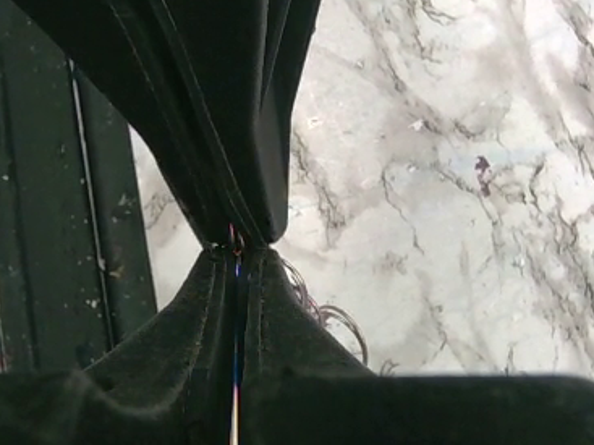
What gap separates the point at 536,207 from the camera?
0.39 metres

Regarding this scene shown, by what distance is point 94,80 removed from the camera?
0.10 m

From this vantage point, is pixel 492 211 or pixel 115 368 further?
pixel 492 211

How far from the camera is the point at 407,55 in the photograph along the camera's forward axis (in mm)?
401

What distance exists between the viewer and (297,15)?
0.447 ft

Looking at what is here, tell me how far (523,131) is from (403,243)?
10.4 centimetres

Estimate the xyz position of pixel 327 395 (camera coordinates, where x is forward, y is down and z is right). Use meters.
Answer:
(0.033, 0.009, 0.002)

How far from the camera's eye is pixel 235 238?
0.14 meters

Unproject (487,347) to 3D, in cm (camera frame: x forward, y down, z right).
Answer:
(37.5, 7.1, 11.0)

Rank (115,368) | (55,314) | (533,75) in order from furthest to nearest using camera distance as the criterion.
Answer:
(533,75)
(55,314)
(115,368)

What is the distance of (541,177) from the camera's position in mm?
392

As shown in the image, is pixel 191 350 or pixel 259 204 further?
pixel 259 204

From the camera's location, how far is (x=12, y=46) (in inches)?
15.42

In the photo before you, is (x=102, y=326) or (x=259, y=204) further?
(x=102, y=326)

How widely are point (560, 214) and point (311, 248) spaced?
15.2 centimetres

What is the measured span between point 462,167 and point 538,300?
89mm

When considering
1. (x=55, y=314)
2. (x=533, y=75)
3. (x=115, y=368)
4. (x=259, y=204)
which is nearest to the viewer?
(x=115, y=368)

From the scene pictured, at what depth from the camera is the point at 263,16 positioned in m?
0.09

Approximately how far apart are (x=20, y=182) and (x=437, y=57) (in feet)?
0.89

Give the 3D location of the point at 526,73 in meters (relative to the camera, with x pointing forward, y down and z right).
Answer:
(0.403, -0.095, 0.146)

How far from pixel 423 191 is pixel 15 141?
25.3 cm

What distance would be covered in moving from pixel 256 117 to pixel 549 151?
327 mm

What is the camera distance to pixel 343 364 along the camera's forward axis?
0.08 meters
